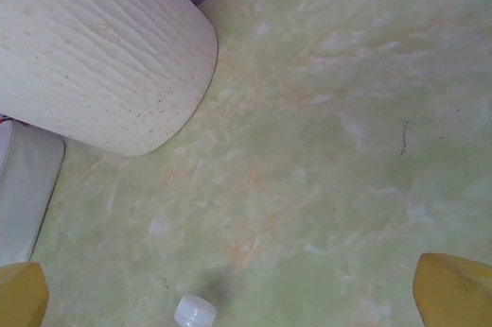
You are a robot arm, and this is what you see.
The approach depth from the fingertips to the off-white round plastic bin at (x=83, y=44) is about 25.0 centimeters.
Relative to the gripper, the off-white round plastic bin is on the left.
